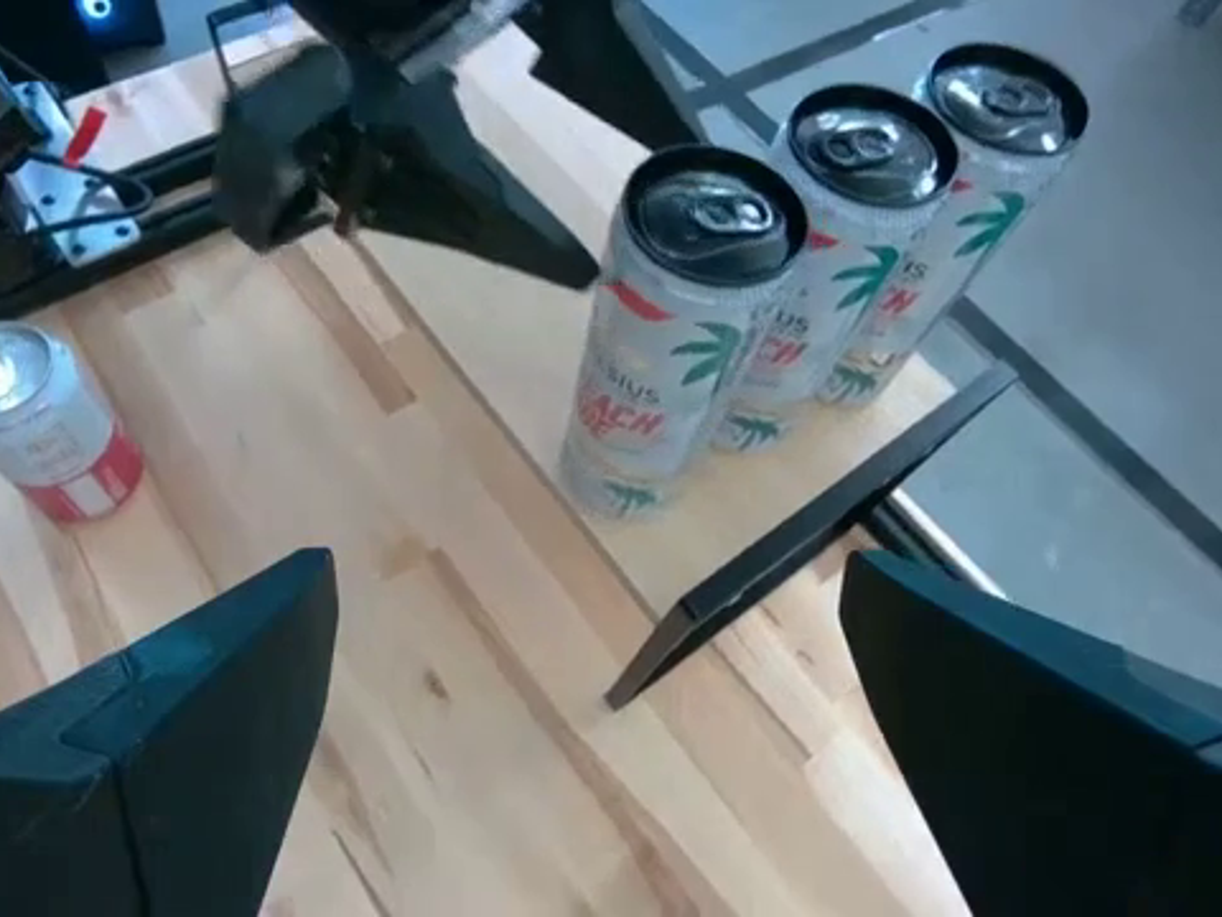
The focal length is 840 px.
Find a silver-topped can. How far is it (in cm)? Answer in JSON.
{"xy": [1004, 98], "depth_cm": 27.6}
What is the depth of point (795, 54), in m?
2.147
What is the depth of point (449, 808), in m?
0.437
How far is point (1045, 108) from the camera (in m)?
0.276
